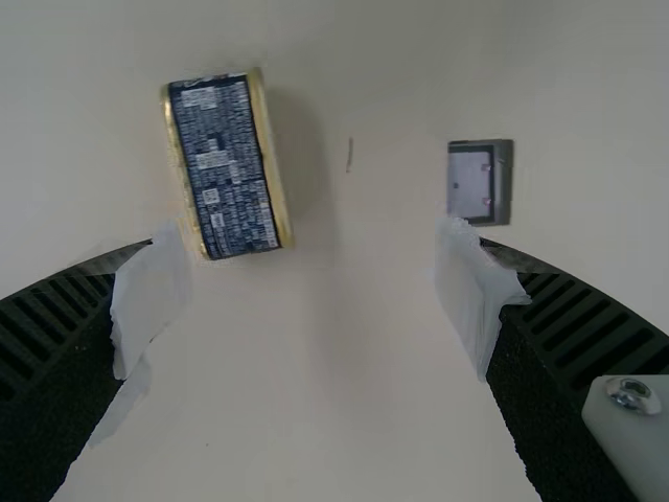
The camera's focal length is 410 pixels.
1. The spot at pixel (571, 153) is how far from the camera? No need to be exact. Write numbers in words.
Twelve inches.
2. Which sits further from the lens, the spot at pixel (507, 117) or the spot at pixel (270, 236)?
The spot at pixel (507, 117).
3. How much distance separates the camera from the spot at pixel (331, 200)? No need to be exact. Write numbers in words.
Eleven inches.
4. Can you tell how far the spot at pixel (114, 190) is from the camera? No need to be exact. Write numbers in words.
Ten inches.
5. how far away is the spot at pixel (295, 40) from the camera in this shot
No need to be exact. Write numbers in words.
Ten inches.
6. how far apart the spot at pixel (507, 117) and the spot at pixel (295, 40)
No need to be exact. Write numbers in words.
Six inches.
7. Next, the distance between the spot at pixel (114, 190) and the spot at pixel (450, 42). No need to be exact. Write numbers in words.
Nine inches.
